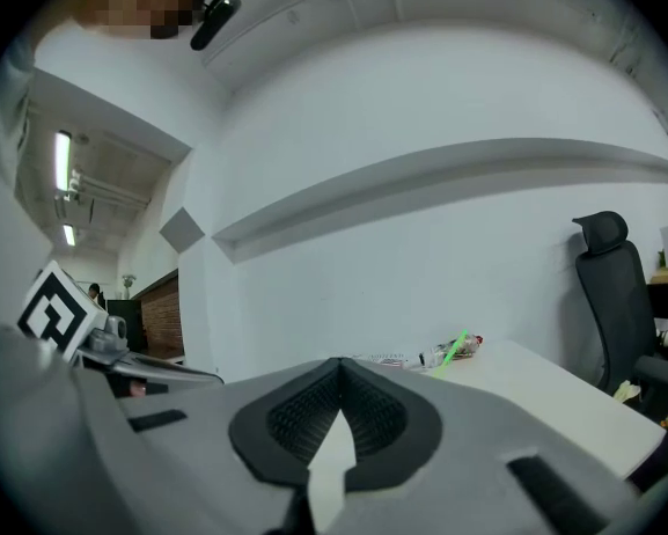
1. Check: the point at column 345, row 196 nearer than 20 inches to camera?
no
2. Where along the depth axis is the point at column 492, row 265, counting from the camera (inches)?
21.0 inches
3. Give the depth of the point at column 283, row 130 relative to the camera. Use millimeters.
810 millimeters
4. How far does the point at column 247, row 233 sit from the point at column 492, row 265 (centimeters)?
124.0 centimeters
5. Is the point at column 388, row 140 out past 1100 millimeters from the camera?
no
